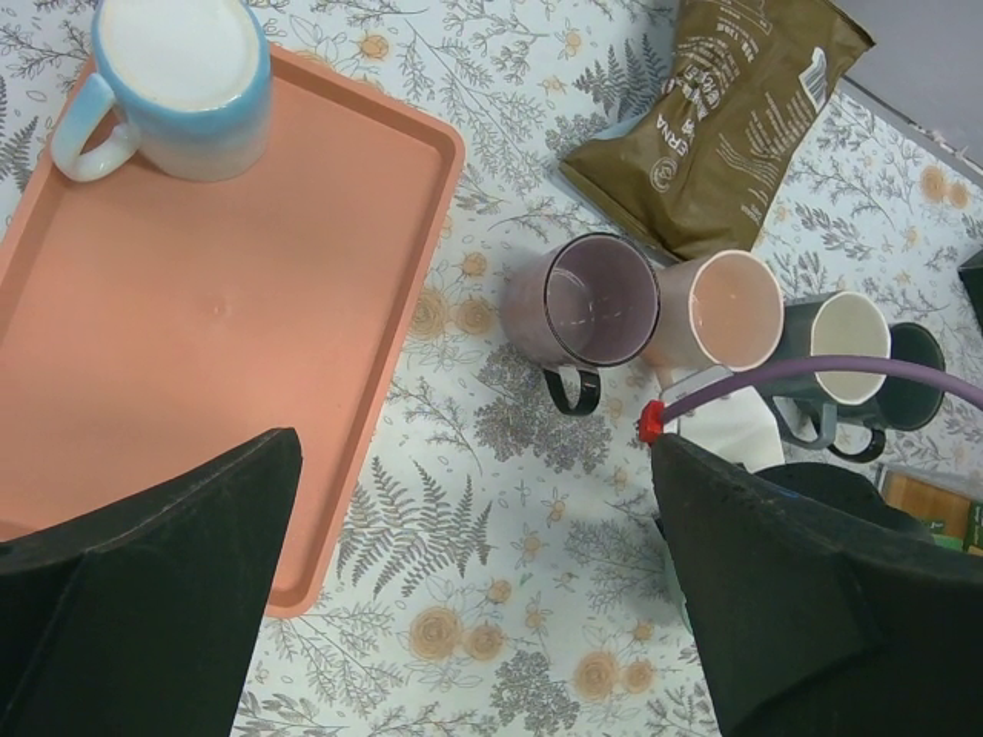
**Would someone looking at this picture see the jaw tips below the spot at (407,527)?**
no

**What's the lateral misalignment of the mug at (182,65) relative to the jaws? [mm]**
147mm to the left

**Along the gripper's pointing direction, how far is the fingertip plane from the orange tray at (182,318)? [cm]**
18.5cm

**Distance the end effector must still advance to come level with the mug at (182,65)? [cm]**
22.3cm

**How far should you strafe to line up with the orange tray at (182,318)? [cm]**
18.7cm to the left

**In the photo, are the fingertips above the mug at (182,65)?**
no

